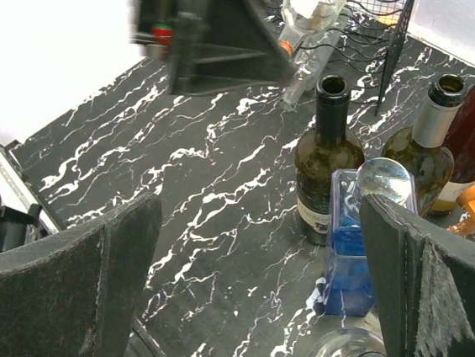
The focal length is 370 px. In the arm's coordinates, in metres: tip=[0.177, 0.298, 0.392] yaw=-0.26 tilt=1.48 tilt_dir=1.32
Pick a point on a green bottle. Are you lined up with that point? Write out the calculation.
Green bottle: at (414, 148)
Spot straight below the gripper: (302, 341)
Offset right in the image ≈ 0.123 m
Offset up in the image ≈ 0.132 m
Image right, in the arm's axes = (cos(yaw), sin(yaw)) = (cos(-0.26), sin(-0.26)) = (0.966, -0.257)
Image up, in the arm's axes = (-sin(yaw), cos(yaw)) = (0.257, 0.966)
Move = offset right × image right + offset up × image up = 0.123 × (0.966, -0.257) + 0.132 × (0.257, 0.966) = (0.153, 0.096) m
New position = tip + move = (0.177, 0.298) + (0.153, 0.096) = (0.330, 0.394) m
Distance to move = √(0.153² + 0.096²) = 0.181 m
Lined up (within 0.02 m)? 0.181 ≥ 0.02, so no
